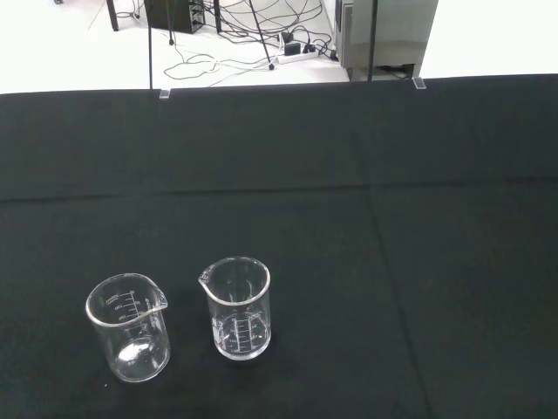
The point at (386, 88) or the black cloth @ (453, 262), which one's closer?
the black cloth @ (453, 262)
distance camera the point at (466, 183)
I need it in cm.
81.0 centimetres
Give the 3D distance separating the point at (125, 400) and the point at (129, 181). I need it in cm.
37.4 centimetres
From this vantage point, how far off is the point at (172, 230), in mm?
737 millimetres
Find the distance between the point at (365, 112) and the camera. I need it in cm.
97.4 centimetres
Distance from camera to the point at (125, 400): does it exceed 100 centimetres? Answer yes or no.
no
